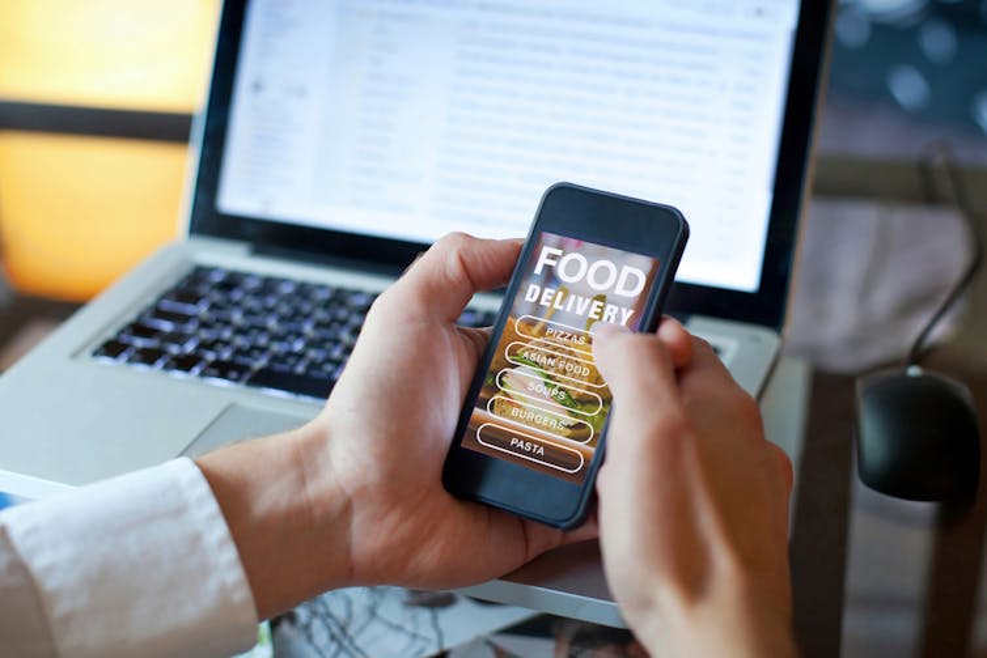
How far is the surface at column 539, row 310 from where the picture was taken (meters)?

0.565 m

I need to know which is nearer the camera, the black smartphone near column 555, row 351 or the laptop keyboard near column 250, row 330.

The black smartphone

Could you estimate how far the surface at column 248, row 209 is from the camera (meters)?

0.751 m

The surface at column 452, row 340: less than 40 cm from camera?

Nope

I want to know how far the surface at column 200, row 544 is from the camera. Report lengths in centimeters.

52.6 cm

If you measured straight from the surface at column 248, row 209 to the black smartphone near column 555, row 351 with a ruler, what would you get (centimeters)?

25.4 cm

